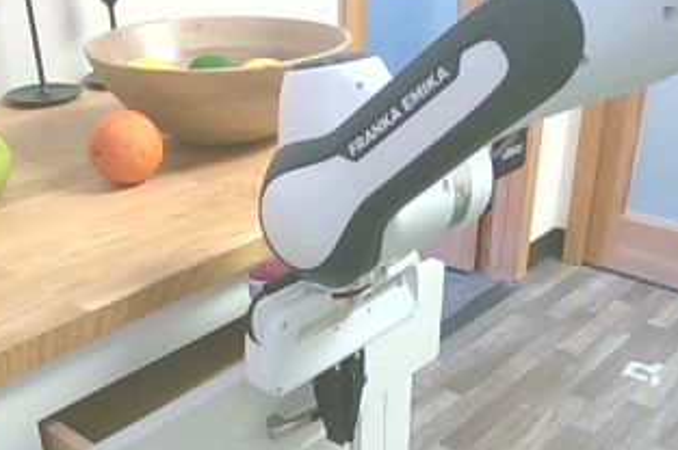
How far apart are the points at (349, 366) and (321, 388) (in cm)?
3.2
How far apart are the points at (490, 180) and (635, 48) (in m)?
0.194
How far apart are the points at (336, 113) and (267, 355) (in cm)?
19.5
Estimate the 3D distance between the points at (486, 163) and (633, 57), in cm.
18.2
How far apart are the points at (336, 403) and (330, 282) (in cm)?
22.6
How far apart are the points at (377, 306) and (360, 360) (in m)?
0.054
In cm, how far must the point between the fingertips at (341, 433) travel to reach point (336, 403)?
5.0
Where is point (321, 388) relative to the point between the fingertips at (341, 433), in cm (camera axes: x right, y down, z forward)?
-1.9, -4.6, -3.6
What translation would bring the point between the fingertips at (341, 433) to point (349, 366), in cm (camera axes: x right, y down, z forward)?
0.7, -6.6, -3.9
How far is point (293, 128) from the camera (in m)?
0.644
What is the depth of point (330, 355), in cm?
73.0
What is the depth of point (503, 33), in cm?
43.5
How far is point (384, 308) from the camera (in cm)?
76.7
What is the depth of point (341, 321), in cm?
72.8
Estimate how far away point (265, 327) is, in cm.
67.1
